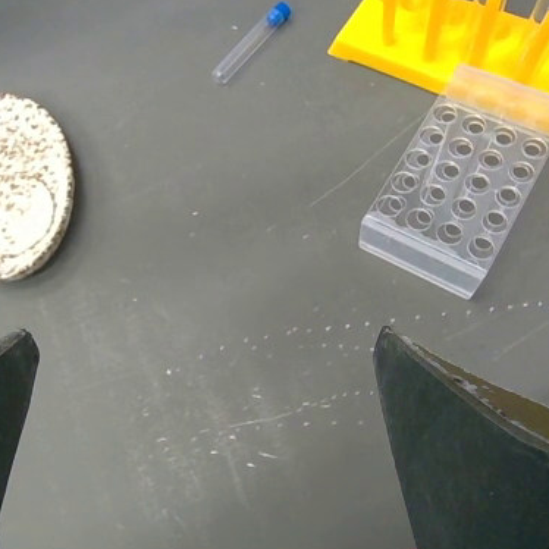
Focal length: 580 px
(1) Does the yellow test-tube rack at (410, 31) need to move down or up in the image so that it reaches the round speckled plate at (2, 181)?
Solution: Down.
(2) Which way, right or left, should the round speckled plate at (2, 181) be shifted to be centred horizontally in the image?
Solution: Right.
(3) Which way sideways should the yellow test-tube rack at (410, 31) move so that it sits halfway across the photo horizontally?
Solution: Left.
